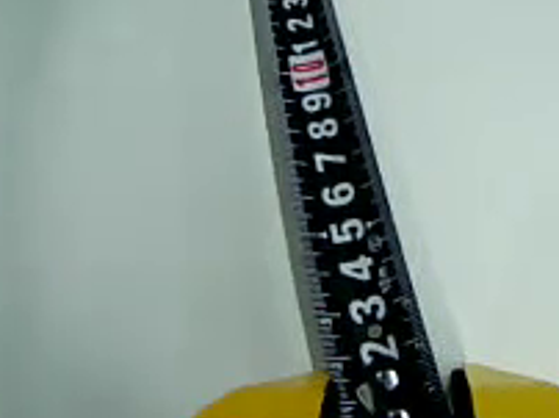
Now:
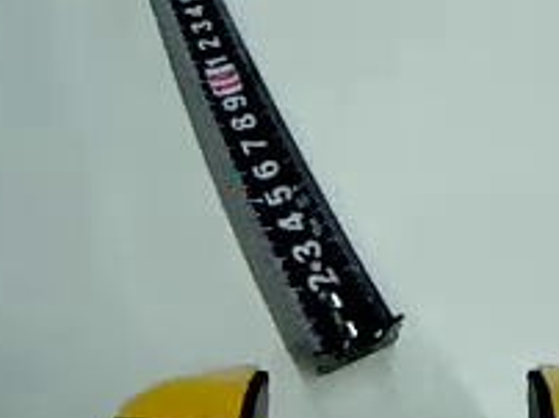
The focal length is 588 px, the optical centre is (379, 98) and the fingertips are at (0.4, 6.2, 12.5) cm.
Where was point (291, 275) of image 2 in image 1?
[331, 297]
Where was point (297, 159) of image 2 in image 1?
[375, 181]
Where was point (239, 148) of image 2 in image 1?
[311, 160]
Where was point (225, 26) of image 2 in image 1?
[322, 2]
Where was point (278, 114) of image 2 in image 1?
[364, 124]
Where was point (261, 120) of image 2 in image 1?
[343, 128]
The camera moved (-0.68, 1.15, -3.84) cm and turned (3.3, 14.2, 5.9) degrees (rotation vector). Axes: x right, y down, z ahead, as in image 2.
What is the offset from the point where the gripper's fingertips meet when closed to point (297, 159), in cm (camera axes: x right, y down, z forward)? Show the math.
In image 1: (375, 181)
Lens distortion: small
Without the rotation = (375, 181) rotated by (-3.3, -14.2, -5.9) degrees = (236, 227)
Disparity in y = 227 - 159 = 68 px
Pixels from centre = 227 - 98 = 129 px
Depth = (focal length × move down - pixels from centre × move ahead) / disparity = (588 × 1.15 - 129 × (-3.84)) / 68 = (676.2 - (-495.36)) / 68 = 1171.56 / 68 = 17.2 cm
Right of the camera = (x - centre x) × depth / focal length = (297 - 379) × 17.2 / 588 = -2.4 cm
Down from the camera = (y - centre y) × depth / focal length = (159 - 98) × 17.2 / 588 = 1.8 cm
From the fingertips = (right, down, depth) - fingertips = (-2.4, 1.8, 17.2) - (0.4, 6.2, 12.5) = (-2.8, -4.4, 4.7) cm
Between the fingers? no
